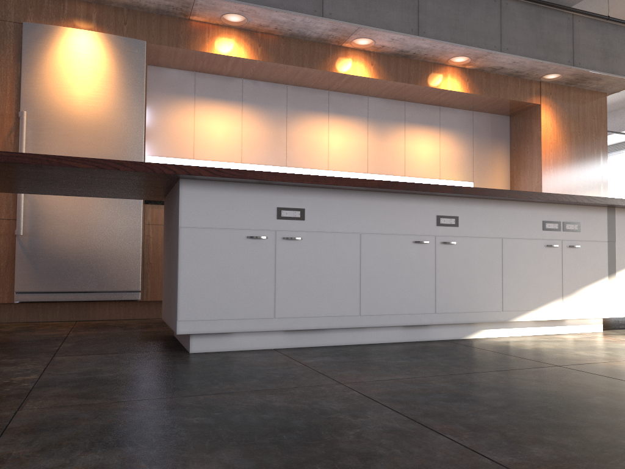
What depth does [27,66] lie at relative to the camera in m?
4.38

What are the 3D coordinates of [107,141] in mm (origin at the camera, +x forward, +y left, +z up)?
(4573, 1933, 882)

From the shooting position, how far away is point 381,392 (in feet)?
6.45

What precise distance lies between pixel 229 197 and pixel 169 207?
0.56 metres

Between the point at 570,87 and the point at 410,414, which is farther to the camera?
the point at 570,87

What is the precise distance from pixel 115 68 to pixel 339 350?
10.8 ft

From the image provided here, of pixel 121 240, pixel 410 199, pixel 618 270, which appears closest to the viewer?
pixel 410 199

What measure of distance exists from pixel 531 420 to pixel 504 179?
5.71 metres

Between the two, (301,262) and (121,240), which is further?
(121,240)

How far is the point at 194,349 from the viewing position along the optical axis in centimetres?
286

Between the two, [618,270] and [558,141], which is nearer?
[618,270]

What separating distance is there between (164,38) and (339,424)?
14.3 ft

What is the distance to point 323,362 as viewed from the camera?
2588 mm

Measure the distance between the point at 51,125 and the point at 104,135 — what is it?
403mm

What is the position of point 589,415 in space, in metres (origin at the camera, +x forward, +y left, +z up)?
(1.67, -0.79, -0.52)

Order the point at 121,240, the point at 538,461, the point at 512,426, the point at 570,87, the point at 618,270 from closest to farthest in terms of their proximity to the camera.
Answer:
the point at 538,461
the point at 512,426
the point at 618,270
the point at 121,240
the point at 570,87

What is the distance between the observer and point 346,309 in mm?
3132

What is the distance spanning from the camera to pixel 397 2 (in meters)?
5.21

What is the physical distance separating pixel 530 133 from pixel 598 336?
11.8 feet

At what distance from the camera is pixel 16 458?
1.27 metres

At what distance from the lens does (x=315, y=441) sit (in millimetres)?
1399

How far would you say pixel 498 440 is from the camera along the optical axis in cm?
142

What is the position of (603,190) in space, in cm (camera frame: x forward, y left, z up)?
(682, -339, 71)
